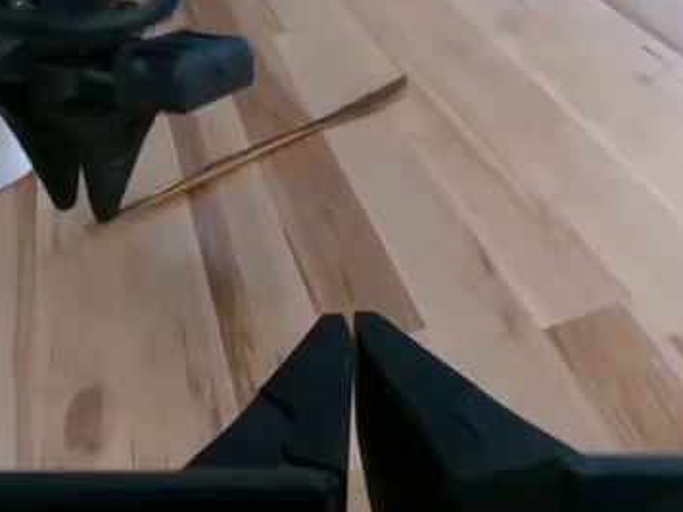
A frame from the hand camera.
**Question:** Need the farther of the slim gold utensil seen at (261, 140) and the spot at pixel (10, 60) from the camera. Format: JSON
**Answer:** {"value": "slim gold utensil seen at (261, 140)"}

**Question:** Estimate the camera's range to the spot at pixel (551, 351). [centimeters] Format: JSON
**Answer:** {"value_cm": 26.8}

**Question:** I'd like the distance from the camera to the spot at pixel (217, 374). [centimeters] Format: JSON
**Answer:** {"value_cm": 27.2}

